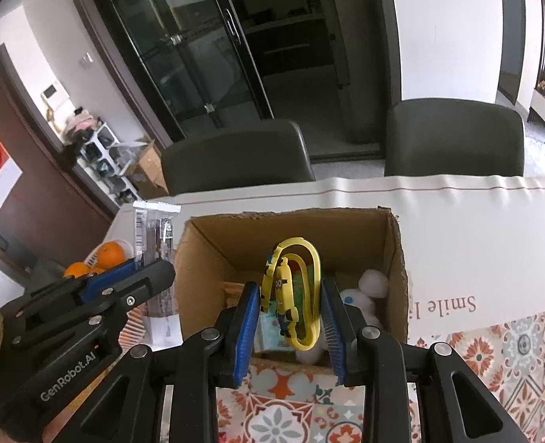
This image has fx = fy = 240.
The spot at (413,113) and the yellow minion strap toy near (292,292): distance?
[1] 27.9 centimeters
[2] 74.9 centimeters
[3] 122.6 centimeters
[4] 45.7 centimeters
[4]

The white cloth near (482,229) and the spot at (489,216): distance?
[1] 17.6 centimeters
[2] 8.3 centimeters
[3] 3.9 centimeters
[3]

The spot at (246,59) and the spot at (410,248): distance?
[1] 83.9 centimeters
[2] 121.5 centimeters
[2]

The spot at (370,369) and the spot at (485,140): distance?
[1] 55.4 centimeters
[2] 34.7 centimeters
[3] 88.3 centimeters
[1]

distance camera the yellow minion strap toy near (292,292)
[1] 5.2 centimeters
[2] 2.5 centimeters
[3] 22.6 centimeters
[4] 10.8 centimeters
[4]

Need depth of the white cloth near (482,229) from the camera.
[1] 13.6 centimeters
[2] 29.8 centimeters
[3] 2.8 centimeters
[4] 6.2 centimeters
[2]

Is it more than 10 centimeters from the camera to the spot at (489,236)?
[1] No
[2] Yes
[2]

